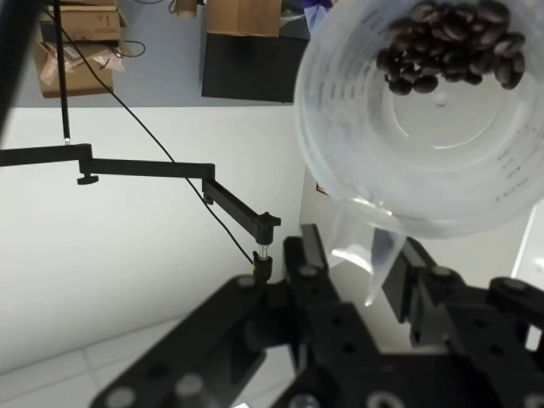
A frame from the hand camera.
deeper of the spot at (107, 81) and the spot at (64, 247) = spot at (64, 247)
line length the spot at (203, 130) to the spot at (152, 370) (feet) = 8.1
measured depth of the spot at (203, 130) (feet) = 8.1
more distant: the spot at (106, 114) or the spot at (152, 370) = spot at (106, 114)
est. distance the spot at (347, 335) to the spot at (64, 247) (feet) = 8.5
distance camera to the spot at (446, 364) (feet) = 0.3
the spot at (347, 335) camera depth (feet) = 0.3
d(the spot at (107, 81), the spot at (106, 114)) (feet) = 0.8
